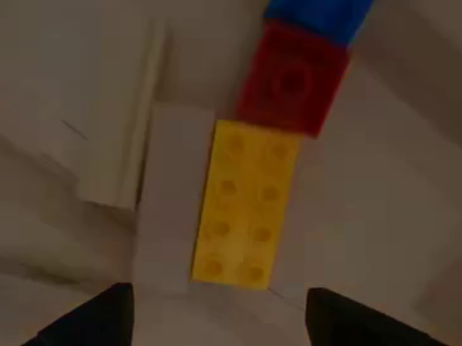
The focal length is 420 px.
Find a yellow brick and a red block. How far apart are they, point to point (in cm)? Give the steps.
Yellow brick: at (253, 155), depth: about 15.6 cm
Red block: at (299, 61), depth: about 14.4 cm
Offset in the image plane: about 3.4 cm
Depth offset = 15.6 - 14.4 = 1.2 cm
Total distance = sqrt(offset in the image plane^2 + depth offset^2) = sqrt(3.4^2 + 1.2^2) = 3.6 cm
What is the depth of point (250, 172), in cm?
15.7
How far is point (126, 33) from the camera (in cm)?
15.2
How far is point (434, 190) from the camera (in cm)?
17.6
